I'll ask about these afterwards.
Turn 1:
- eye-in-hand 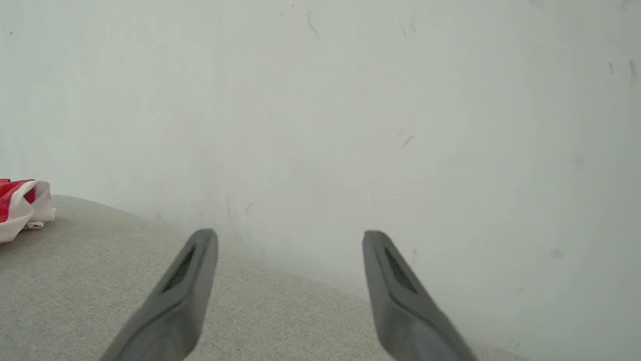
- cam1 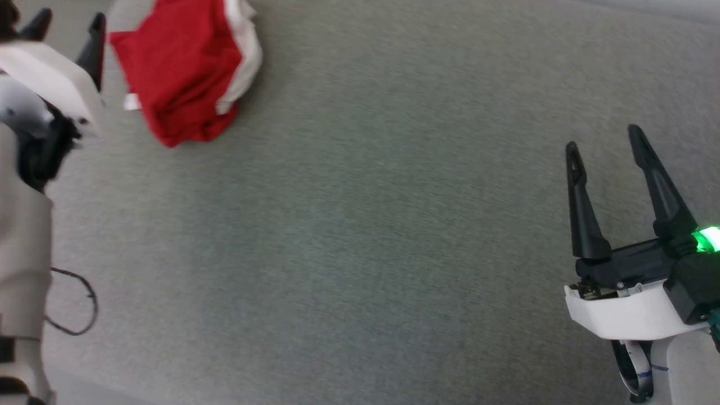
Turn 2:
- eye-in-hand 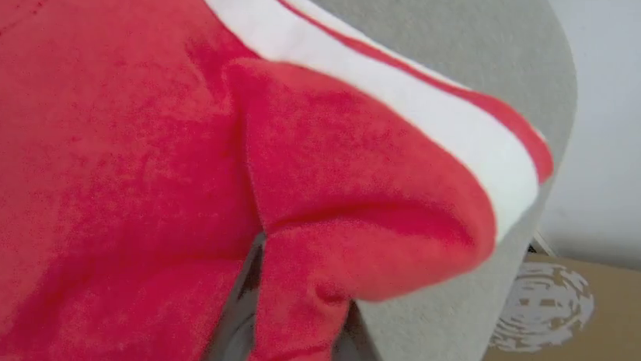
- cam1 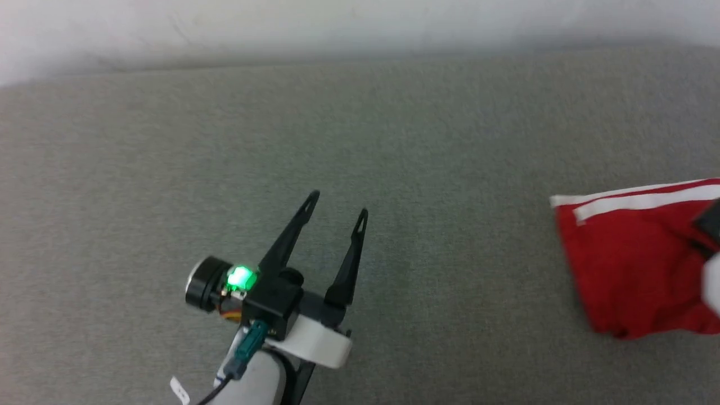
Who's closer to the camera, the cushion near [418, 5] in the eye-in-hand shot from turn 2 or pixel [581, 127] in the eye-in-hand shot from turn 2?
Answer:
cushion near [418, 5] in the eye-in-hand shot from turn 2
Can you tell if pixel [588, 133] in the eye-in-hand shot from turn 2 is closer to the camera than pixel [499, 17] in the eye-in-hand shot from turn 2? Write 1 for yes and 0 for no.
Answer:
0
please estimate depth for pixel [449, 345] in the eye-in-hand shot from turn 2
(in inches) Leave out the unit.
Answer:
10.2
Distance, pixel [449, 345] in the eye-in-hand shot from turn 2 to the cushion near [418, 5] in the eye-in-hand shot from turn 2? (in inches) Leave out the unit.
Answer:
8.5
